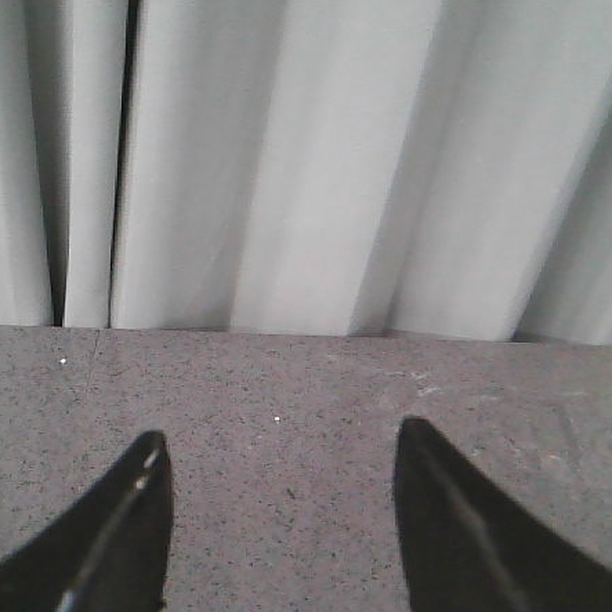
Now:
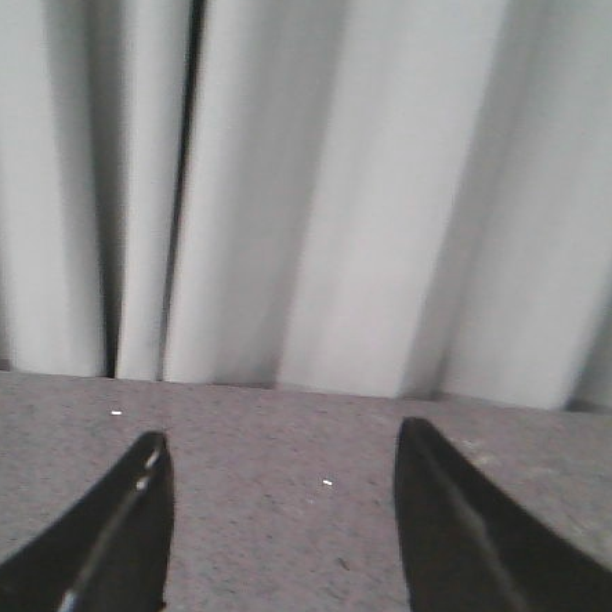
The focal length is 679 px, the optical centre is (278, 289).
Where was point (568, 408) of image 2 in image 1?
[513, 339]
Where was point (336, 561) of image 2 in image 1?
[284, 492]
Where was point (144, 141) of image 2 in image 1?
[72, 77]
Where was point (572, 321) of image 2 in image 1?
[513, 253]
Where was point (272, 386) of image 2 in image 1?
[223, 329]
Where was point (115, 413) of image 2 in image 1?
[61, 361]
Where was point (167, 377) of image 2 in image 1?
[116, 324]
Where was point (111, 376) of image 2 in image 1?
[57, 324]
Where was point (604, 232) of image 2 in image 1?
[542, 163]
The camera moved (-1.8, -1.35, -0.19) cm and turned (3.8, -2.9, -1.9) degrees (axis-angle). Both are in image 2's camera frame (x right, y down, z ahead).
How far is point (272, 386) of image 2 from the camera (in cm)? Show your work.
Same point in image 1: (223, 329)
Lens distortion: small
Without the rotation = (223, 329) rotated by (-3.8, 2.9, 1.9) degrees = (255, 373)
Disparity in x = 255 - 272 = -17 px
Pixels from centre = 255 - 278 = -23 px
Depth = (focal length * move right - pixels from centre * move ahead) / disparity = (679 * (-1.8) - (-23) * (-0.19)) / (-17) = (-1222.2 - 4.37) / (-17) = -1226.57 / (-17) = 72.2 cm
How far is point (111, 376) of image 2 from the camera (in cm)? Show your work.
Same point in image 1: (57, 324)
Lens distortion: small
Without the rotation = (57, 324) rotated by (-3.8, 2.9, 1.9) degrees = (92, 362)
Disparity in x = 92 - 111 = -19 px
Pixels from centre = 92 - 278 = -186 px
Depth = (focal length * move right - pixels from centre * move ahead) / disparity = (679 * (-1.8) - (-186) * (-0.19)) / (-19) = (-1222.2 - 35.34) / (-19) = -1257.54 / (-19) = 66.2 cm
